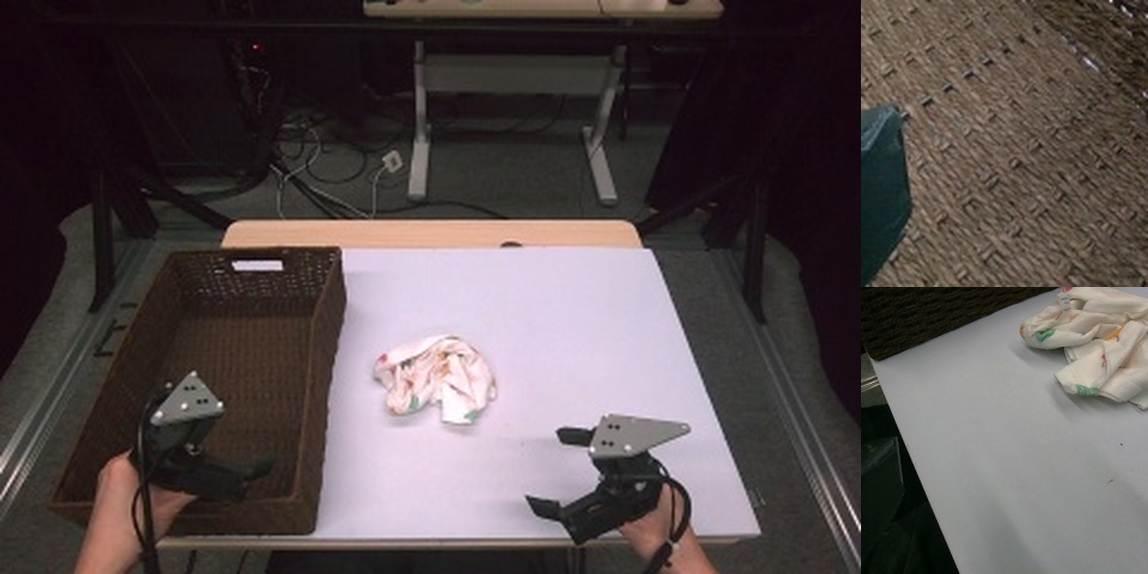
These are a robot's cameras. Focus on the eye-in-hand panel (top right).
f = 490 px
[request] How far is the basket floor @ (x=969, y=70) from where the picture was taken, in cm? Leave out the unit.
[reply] 24.6
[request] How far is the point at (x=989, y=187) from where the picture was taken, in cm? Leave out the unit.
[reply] 22.1
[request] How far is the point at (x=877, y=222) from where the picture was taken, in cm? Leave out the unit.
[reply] 8.6
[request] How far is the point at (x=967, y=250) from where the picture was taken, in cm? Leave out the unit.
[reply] 21.3
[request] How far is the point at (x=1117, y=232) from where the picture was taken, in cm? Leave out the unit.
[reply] 20.3
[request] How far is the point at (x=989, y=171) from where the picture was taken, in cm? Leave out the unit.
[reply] 22.4
